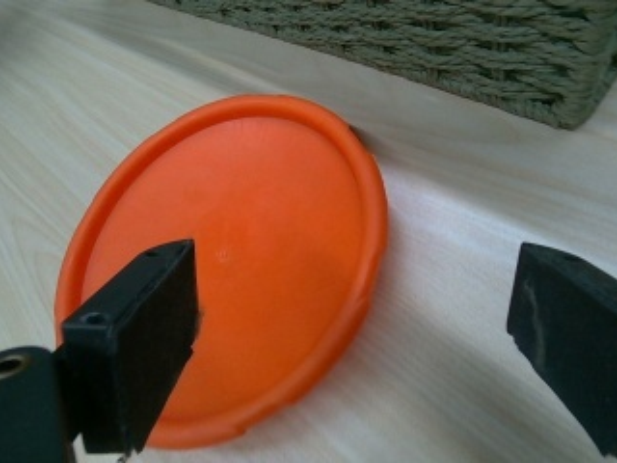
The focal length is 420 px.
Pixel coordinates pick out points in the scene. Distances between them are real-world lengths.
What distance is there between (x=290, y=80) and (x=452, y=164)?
0.104 metres

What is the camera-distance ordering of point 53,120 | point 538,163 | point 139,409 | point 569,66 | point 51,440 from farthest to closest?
point 53,120
point 538,163
point 569,66
point 139,409
point 51,440

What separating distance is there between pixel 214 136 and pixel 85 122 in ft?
0.434

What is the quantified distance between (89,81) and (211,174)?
0.565 feet

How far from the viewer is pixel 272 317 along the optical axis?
6.48 inches

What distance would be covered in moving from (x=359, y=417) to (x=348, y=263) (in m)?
0.054

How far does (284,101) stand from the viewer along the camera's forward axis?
0.612ft

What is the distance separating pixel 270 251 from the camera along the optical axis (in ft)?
0.583

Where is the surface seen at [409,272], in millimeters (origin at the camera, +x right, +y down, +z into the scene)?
(38, 15, 155)

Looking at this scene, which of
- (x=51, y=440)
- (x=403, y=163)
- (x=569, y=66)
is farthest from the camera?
(x=403, y=163)

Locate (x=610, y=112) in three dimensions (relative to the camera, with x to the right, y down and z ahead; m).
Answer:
(0.112, -0.044, 0.153)

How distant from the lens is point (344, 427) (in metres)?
0.141

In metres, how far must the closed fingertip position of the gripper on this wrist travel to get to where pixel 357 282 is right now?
0.027

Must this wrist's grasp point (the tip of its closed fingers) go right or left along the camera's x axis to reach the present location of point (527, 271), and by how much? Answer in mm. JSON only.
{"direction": "right", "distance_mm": 37}

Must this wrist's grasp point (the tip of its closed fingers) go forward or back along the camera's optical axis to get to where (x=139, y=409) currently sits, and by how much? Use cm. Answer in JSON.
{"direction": "back", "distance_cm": 4.3}

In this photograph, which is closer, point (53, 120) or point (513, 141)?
point (513, 141)

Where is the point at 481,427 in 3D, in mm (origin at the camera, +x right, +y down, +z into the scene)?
(53, 60, 126)

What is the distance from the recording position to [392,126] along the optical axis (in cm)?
18.7

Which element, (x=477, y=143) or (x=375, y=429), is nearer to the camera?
(x=375, y=429)

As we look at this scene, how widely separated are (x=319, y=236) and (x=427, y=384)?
0.223 ft

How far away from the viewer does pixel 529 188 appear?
0.152 m

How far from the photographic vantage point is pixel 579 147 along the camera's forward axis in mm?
152

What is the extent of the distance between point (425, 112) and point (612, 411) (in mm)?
142

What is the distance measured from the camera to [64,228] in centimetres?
24.2

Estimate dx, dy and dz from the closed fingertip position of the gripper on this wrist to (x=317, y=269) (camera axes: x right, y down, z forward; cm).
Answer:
(-0.6, 0.8, 5.3)

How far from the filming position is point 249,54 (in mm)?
247
